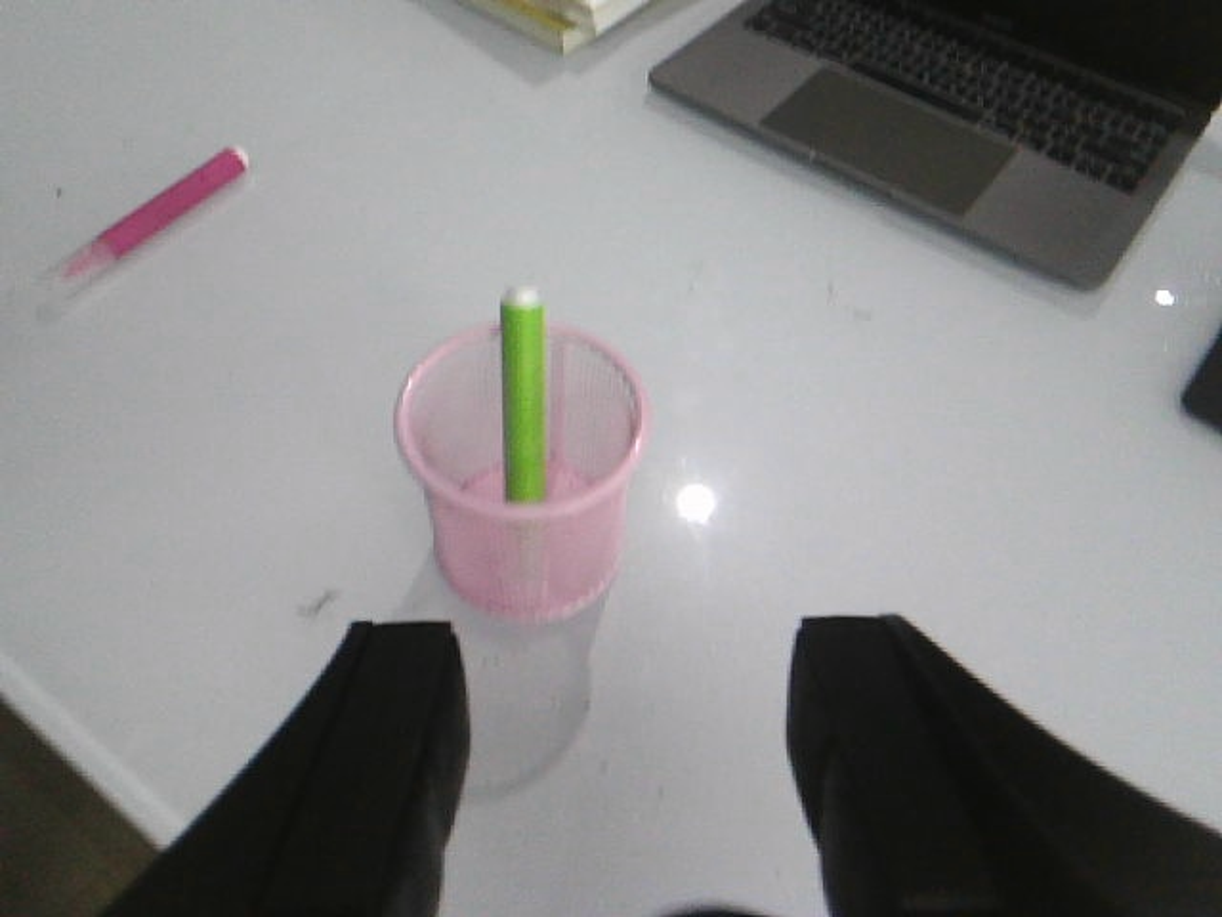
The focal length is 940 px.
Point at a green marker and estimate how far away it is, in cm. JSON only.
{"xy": [524, 339], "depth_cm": 33.8}
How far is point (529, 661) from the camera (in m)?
0.382
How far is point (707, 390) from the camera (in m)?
0.468
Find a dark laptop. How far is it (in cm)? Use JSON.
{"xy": [1033, 123], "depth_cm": 59.1}
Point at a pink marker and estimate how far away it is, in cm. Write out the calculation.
Position in the image: (188, 191)
Edge pixels: (44, 294), (243, 151)
Span in the image = √((243 − 44)² + (294 − 151)²) = 245 px
Actual span ≈ 12.9 cm
Distance from the camera = focal length × actual span ÷ span in the image = 940 × 12.9 ÷ 245 = 49.5 cm
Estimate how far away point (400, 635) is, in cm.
10.7
